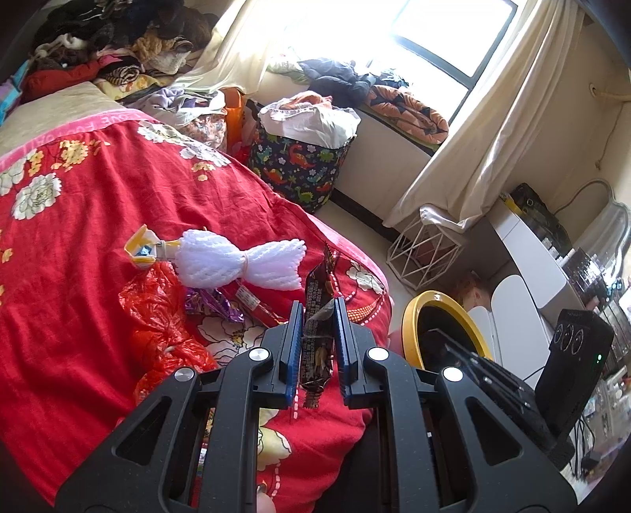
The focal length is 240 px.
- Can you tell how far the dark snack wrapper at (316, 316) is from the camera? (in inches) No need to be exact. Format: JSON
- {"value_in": 4}
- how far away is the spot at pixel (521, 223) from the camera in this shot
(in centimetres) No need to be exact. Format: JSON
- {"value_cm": 78}
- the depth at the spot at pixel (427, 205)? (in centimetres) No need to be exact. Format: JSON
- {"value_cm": 122}
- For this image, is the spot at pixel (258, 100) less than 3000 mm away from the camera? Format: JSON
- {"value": true}
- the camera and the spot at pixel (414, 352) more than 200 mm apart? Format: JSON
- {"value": true}
